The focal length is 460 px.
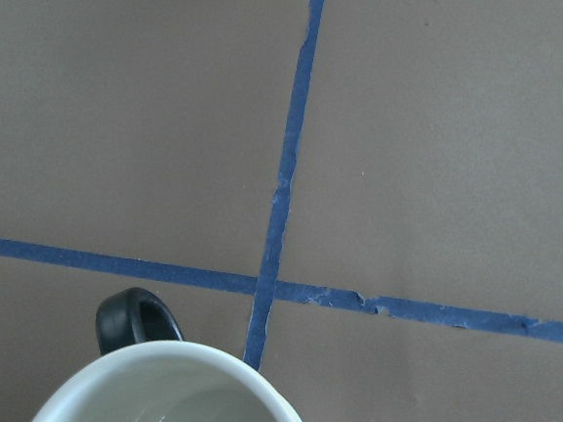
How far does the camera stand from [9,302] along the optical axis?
0.809ft

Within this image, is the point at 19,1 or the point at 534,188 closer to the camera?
the point at 534,188

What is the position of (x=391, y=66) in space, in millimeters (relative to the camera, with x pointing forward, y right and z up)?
(287, 68, 90)

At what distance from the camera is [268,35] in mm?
305

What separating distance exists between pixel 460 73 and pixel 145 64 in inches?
7.95

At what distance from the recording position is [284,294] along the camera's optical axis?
234 mm

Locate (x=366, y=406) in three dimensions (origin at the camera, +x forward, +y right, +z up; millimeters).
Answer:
(210, 40, -91)

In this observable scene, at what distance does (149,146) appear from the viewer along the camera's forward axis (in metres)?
0.279

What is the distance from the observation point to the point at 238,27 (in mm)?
311

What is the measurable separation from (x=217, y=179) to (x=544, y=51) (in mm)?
215

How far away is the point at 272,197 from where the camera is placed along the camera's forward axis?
257 mm

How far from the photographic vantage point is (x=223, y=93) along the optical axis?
0.951 ft

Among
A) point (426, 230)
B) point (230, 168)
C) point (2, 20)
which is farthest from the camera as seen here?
point (2, 20)

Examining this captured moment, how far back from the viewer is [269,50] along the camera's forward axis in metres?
0.300

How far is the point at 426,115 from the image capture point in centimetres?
27.0

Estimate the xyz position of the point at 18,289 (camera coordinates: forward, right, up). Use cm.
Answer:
(24.9, -14.5, -4.3)

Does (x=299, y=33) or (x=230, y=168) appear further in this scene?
(x=299, y=33)

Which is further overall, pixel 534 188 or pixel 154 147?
pixel 154 147

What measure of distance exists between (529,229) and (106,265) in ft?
0.744

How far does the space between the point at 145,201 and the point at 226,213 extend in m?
0.049

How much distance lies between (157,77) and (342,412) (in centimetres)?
23.0

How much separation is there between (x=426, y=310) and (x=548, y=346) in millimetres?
58

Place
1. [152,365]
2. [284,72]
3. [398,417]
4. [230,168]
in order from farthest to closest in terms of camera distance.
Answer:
[284,72]
[230,168]
[398,417]
[152,365]
